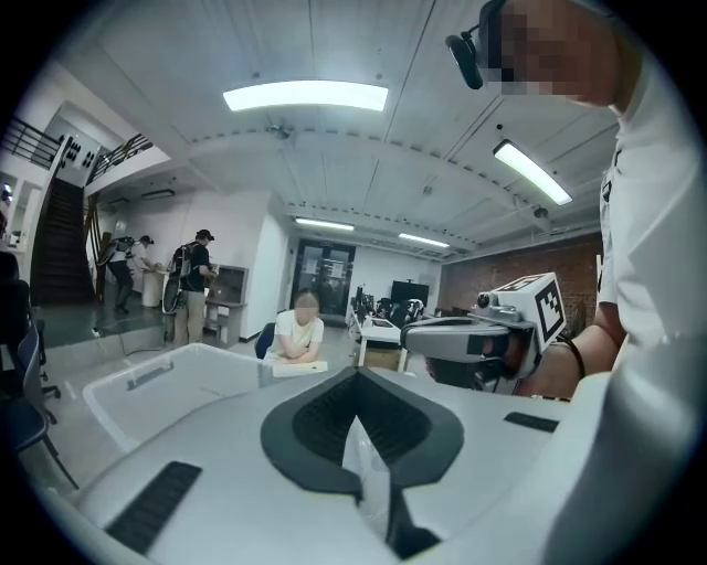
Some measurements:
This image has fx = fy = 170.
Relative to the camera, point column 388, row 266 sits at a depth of 4.67 metres.
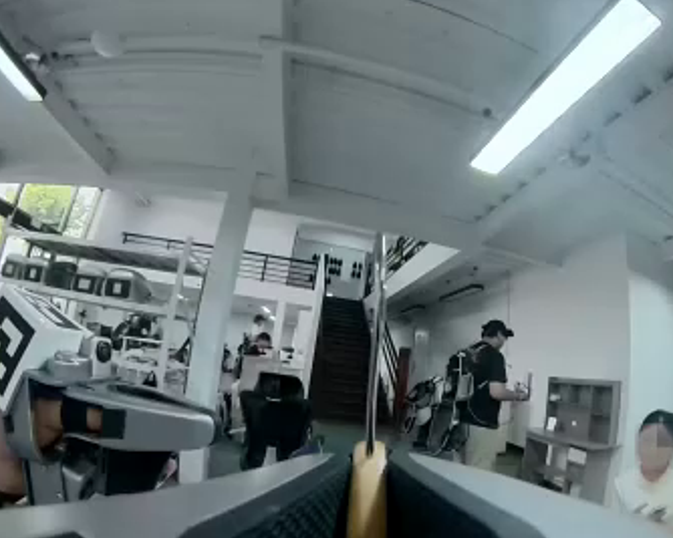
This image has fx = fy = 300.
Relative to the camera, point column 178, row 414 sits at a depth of 0.18 metres.
